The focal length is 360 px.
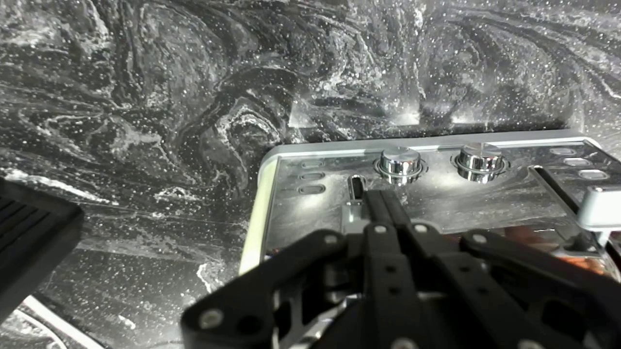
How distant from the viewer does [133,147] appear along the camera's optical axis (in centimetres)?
31.2

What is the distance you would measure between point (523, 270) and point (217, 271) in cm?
32.5

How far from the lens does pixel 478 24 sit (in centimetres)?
26.5

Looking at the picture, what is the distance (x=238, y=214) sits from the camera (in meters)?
0.344

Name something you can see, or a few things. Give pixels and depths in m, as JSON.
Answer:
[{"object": "cream-and-chrome four-slot toaster", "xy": [437, 206], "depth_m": 0.235}, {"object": "marbled dark tabletop", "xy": [185, 82], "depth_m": 0.285}]

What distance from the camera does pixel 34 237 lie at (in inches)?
11.38

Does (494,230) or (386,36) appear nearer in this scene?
(494,230)

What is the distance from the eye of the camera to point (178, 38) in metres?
0.270

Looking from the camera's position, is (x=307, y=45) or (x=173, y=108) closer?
(x=307, y=45)

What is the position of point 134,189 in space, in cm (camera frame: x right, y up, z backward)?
(-16.6, -1.3, -33.1)

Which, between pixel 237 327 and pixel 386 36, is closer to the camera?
pixel 237 327

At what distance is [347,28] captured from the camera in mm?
267

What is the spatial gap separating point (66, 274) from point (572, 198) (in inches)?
18.12

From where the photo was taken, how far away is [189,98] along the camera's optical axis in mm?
291

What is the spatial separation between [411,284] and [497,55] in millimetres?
249

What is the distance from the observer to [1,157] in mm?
317

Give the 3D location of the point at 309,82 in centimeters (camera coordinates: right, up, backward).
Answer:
(-0.3, 7.5, -28.5)

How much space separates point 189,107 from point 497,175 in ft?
0.792
